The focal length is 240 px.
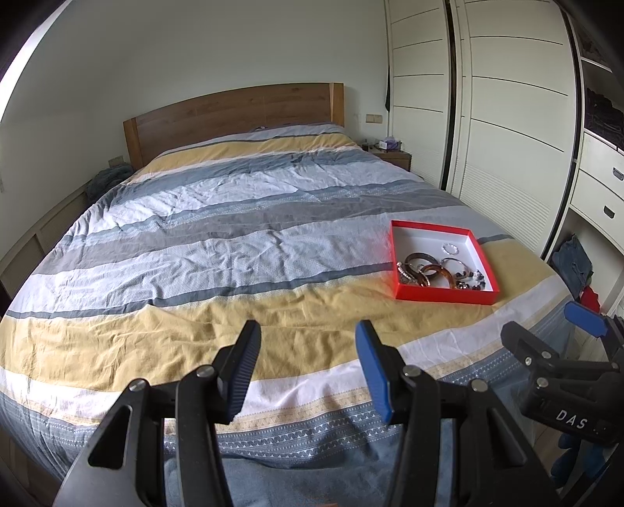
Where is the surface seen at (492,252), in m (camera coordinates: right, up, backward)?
(0.441, 0.024, -0.452)

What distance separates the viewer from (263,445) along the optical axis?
19.8cm

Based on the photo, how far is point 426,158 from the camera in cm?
158.0

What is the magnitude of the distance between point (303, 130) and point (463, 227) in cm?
136.1

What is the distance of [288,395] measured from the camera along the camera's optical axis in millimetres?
251

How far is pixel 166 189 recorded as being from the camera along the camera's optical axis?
37.76 inches

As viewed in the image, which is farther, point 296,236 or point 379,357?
point 296,236

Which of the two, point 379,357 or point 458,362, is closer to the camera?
point 379,357

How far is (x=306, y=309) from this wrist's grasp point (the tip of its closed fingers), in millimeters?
243

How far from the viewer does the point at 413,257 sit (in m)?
0.46

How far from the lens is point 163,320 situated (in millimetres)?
339

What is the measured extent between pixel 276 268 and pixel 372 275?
18.0cm

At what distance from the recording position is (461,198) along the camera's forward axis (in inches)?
53.14

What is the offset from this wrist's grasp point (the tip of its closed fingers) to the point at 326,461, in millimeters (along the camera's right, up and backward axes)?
(18, -176, -57)

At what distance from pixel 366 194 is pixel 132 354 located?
0.74 m

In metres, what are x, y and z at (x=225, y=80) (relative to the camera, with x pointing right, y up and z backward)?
(-0.652, 1.411, -1.382)

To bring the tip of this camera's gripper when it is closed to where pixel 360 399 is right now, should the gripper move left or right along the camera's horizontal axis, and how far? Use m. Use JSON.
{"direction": "right", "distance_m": 0.059}

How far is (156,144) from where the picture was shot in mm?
1474

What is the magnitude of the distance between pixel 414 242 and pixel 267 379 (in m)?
0.41

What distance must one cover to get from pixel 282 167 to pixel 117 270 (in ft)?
2.73

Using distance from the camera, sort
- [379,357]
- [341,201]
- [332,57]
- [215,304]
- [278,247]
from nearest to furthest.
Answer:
[379,357] < [215,304] < [278,247] < [341,201] < [332,57]

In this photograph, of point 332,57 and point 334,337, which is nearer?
point 334,337

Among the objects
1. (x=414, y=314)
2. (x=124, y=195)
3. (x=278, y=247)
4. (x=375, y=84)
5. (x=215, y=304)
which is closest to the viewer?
(x=414, y=314)

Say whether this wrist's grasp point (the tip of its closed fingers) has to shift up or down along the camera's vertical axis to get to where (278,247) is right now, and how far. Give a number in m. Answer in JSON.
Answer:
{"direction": "up", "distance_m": 0.066}

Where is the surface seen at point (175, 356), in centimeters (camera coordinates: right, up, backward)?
(-19.2, -13.6, -28.7)

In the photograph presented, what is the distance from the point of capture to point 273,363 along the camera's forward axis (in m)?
0.29

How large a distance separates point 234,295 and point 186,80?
1915 mm
